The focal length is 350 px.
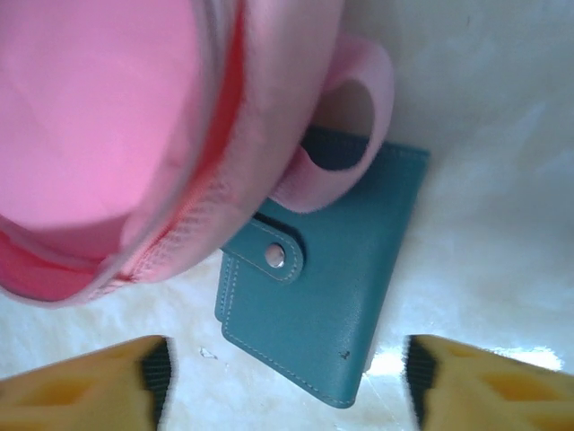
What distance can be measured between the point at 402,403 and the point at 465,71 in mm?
133

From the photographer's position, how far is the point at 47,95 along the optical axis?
0.545 feet

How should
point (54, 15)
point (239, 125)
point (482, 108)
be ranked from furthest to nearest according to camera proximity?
point (54, 15) > point (482, 108) > point (239, 125)

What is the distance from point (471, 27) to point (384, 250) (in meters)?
0.08

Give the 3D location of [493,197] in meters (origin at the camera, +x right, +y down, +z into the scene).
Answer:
(0.073, -0.008, 0.123)

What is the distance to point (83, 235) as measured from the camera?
6.93 inches

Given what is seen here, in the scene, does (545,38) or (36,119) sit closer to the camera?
(545,38)

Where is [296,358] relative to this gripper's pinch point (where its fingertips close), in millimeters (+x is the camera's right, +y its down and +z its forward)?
(3, 24, 57)

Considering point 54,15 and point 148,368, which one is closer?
point 148,368

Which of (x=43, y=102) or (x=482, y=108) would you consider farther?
(x=43, y=102)

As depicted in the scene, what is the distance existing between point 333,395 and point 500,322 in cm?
6.9

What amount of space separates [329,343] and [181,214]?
0.08 m

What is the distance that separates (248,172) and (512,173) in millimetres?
90

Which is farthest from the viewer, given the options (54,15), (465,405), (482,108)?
(54,15)

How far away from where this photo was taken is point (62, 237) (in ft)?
0.60

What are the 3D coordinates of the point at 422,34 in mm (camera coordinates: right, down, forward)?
(49, -66, 125)

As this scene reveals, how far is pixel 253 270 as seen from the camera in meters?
0.16

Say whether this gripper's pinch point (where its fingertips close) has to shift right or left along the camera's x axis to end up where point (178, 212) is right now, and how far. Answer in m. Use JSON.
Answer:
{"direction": "left", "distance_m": 0.035}

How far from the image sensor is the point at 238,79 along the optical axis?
8.7 cm

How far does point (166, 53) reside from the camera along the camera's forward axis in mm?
131

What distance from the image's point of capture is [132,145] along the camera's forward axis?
0.15m

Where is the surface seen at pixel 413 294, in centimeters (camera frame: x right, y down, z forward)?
(5.0, 3.0, 14.0)

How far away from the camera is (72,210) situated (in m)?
0.18

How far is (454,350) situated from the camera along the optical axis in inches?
3.11

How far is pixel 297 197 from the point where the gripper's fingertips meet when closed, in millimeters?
54

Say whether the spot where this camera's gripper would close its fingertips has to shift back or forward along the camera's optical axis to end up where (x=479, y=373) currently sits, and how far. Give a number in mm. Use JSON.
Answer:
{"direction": "back", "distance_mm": 25}
